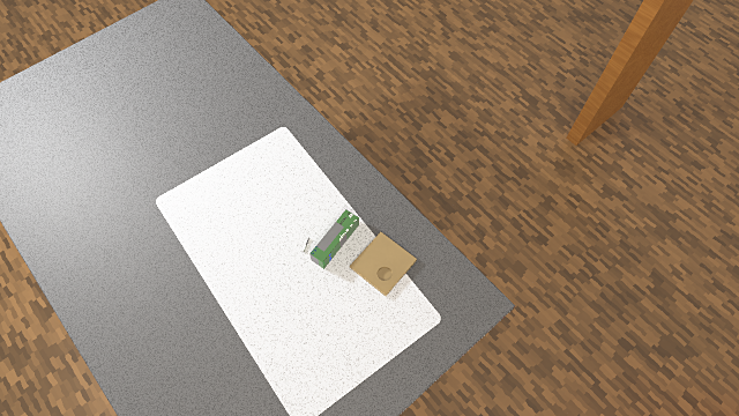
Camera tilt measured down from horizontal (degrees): 62
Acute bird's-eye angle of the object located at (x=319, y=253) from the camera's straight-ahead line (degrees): 35
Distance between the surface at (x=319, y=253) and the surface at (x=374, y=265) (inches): 4
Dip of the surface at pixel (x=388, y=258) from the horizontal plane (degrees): 0
